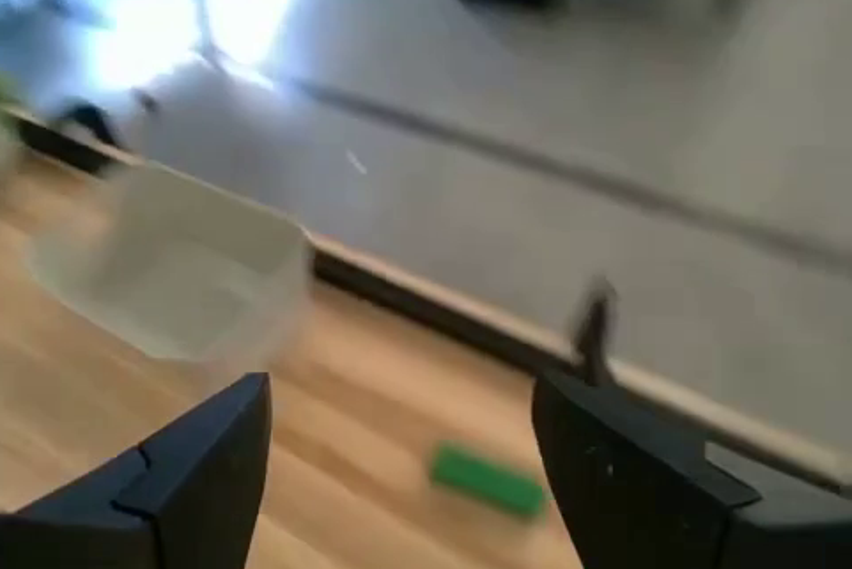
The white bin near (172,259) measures 0.206 m across.
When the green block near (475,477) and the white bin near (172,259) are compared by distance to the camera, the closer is the green block.
